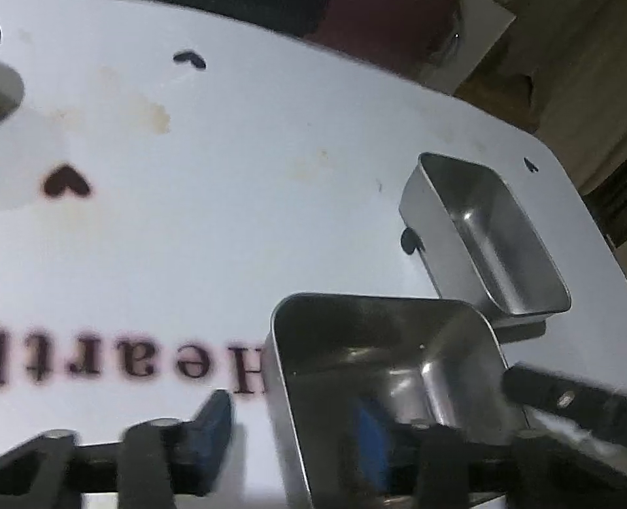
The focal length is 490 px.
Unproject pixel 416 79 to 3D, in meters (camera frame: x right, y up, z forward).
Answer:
(0.501, 0.851, 2.224)

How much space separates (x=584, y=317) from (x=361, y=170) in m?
0.25

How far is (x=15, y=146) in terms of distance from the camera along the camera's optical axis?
0.762 ft

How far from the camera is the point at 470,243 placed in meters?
0.38

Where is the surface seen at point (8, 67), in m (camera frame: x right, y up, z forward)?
(-0.202, 0.130, 0.264)

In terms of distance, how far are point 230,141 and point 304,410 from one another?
183 mm

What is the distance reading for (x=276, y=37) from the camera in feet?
1.46

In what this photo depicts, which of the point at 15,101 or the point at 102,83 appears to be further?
the point at 102,83

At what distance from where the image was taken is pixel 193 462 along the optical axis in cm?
8.6

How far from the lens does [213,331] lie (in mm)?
226

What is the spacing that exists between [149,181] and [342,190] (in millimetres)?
136

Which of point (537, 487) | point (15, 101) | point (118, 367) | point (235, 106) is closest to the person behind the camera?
point (537, 487)

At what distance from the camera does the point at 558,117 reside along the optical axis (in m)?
2.54

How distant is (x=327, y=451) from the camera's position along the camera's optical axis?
21.4 cm

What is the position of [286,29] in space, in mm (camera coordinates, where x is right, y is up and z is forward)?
(-46, 404, 805)

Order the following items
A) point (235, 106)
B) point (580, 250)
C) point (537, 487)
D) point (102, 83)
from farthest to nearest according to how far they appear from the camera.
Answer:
1. point (580, 250)
2. point (235, 106)
3. point (102, 83)
4. point (537, 487)

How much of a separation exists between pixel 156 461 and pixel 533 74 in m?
3.02

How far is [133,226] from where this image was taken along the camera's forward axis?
0.24m

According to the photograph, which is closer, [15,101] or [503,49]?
[15,101]

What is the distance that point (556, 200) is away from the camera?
53.7 cm

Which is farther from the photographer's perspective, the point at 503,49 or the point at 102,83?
the point at 503,49

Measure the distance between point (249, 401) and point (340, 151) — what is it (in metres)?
0.22

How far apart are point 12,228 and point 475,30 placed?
232.5cm
